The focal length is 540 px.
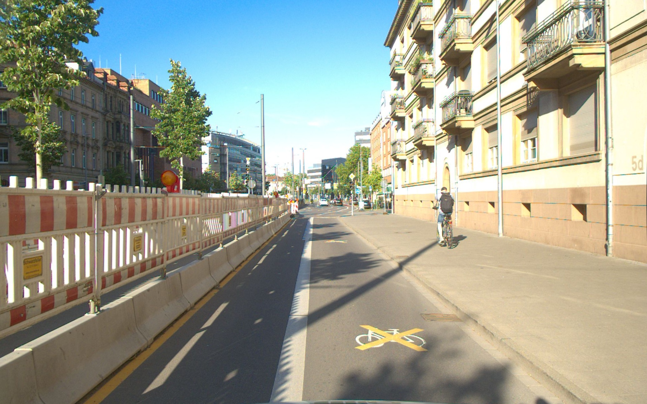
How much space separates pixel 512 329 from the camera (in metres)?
6.27

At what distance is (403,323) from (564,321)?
1.93m

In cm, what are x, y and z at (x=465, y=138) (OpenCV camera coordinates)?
(646, -271, 2573)

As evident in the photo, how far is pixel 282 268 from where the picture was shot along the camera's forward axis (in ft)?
40.5

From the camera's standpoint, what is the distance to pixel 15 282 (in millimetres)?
3503

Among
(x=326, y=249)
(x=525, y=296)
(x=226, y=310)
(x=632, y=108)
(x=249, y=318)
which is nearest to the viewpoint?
(x=249, y=318)

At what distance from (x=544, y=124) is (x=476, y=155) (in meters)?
7.06

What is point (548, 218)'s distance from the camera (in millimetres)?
16002

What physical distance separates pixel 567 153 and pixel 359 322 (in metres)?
10.4

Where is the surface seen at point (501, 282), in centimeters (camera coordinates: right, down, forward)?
(297, 138, 935)

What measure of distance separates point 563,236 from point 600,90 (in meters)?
3.99

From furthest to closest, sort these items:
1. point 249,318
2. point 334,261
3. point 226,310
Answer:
point 334,261 → point 226,310 → point 249,318

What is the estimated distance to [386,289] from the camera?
31.6ft

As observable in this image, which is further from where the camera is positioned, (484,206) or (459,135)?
(459,135)

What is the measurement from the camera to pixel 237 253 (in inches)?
504

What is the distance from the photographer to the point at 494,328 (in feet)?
20.8

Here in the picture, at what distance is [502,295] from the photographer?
8323 mm

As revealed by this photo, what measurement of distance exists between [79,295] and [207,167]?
74509 millimetres

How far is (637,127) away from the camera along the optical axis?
1146cm

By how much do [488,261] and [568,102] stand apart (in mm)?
5548

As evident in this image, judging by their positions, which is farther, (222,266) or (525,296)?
(222,266)

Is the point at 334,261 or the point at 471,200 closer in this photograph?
the point at 334,261

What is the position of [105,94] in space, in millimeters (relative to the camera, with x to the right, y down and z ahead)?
(-30258, -13521, 73907)
